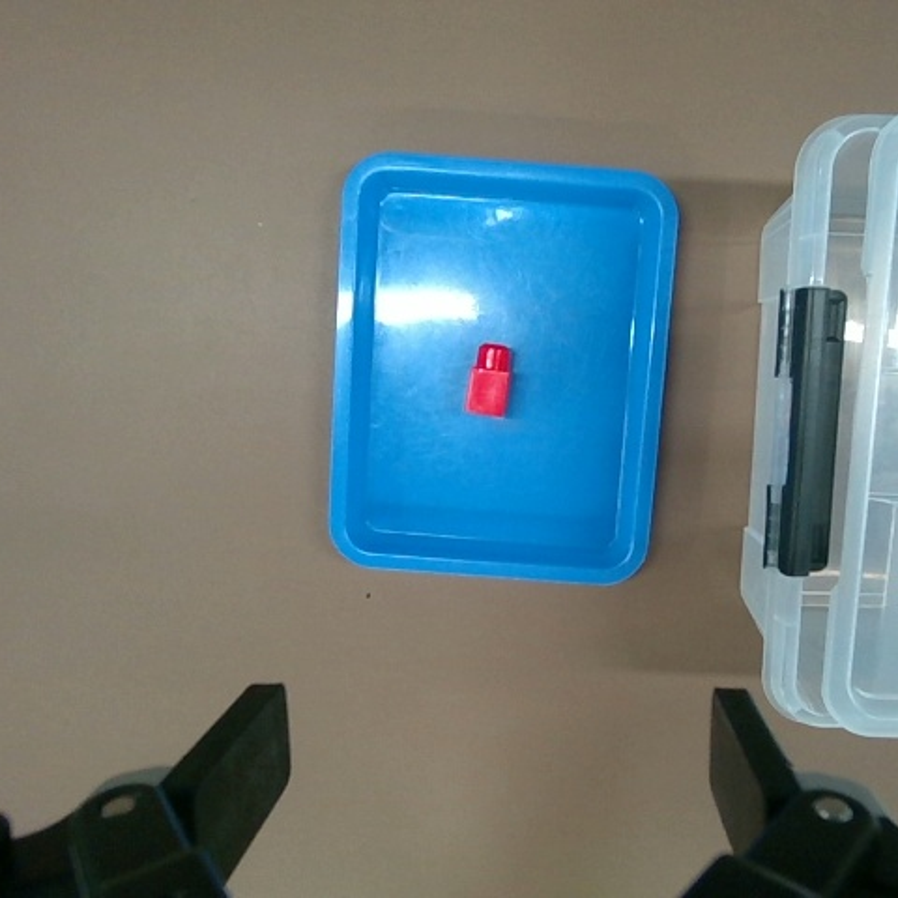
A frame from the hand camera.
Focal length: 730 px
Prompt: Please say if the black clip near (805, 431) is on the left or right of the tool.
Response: Relative to my fingers, the black clip near (805, 431) is on my right.

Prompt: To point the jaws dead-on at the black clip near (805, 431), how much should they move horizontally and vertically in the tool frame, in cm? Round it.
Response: In the gripper frame, pointing the fingers straight at the black clip near (805, 431) calls for a shift of 17 cm to the right and 5 cm up.

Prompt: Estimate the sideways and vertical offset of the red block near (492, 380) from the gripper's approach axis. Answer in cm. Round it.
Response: To center the red block near (492, 380) on the tool axis, the gripper moves 3 cm to the left and 9 cm up.

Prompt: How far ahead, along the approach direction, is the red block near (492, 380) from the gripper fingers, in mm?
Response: In the gripper's forward direction, the gap from the tips to the red block near (492, 380) measures 423 mm.

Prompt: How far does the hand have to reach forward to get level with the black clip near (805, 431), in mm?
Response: Projected onto the approach axis, the distance from the fingertips to the black clip near (805, 431) comes to 285 mm.

